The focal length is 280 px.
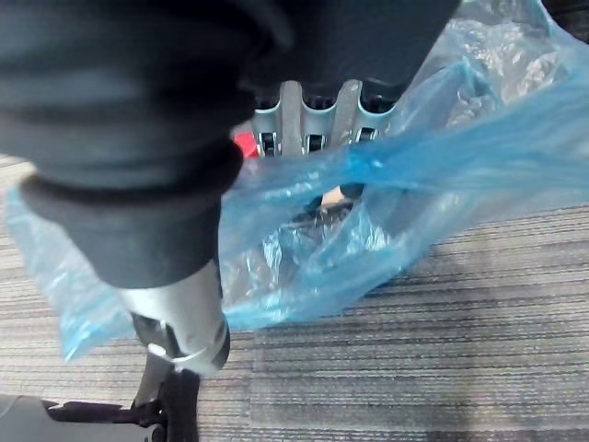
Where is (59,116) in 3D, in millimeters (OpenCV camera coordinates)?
(-35, -18, 42)

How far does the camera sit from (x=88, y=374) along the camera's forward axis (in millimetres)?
463

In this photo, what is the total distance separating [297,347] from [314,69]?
36.9 cm

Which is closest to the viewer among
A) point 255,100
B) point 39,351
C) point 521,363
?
point 255,100

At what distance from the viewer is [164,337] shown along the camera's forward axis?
0.250ft

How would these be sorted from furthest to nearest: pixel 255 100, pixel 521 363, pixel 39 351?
pixel 39 351, pixel 521 363, pixel 255 100

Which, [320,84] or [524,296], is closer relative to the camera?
[320,84]

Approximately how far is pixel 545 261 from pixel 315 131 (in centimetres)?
41.3

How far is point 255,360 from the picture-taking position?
390mm

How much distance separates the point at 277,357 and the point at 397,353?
15.7cm

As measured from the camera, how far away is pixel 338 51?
0.070 meters

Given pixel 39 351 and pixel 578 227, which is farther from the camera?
pixel 39 351

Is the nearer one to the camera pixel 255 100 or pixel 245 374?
pixel 255 100

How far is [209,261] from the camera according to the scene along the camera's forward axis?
0.075 m

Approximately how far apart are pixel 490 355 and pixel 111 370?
546mm

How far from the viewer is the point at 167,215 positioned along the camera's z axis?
5.3cm

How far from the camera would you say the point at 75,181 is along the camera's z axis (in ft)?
0.156

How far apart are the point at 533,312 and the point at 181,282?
433mm

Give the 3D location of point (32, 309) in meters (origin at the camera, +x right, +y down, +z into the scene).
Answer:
(-0.523, 0.161, 0.570)

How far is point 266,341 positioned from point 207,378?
9.9 centimetres

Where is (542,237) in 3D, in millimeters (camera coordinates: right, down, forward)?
(349, 7, 377)

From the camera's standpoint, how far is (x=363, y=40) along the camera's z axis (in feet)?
0.225

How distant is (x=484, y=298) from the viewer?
0.360 m
